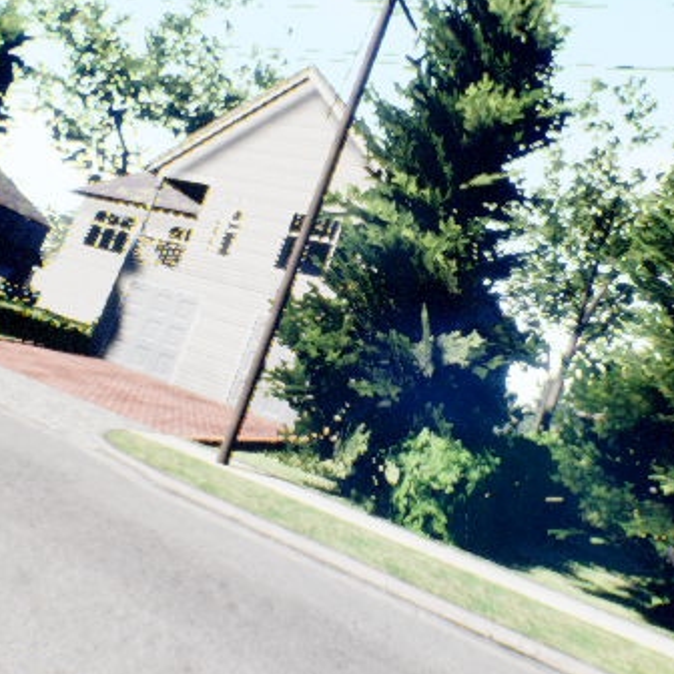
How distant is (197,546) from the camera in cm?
606

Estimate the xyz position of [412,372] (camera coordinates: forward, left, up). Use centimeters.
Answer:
(1118, -136, -57)

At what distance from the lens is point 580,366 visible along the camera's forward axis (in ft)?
34.2

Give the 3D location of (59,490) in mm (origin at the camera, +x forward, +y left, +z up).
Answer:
(6499, 2581, -1411)

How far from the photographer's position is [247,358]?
1987 cm

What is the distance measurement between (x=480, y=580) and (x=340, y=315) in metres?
6.50

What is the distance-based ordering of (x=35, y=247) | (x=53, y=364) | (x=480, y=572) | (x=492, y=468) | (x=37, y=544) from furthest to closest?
(x=35, y=247) → (x=53, y=364) → (x=492, y=468) → (x=480, y=572) → (x=37, y=544)

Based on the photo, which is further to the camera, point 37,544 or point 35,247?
point 35,247

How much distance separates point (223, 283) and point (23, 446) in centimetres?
1346

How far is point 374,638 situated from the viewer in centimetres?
505

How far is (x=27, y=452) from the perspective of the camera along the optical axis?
757 cm

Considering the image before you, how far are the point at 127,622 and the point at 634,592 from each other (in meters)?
10.00

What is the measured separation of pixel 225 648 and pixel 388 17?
10822 mm

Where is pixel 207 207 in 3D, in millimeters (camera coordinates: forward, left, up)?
(22088, 4290, 4498)

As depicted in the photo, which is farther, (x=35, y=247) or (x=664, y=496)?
(x=35, y=247)

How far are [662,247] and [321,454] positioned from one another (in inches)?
274

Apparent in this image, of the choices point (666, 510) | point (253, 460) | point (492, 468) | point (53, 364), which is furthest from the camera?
point (53, 364)

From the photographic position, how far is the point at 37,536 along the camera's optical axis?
198 inches

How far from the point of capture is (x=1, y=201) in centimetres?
5629

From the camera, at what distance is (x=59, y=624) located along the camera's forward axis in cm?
375

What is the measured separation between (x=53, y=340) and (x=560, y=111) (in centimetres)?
1798

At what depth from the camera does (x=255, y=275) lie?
20428 millimetres

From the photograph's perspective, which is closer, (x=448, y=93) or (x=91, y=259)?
(x=448, y=93)
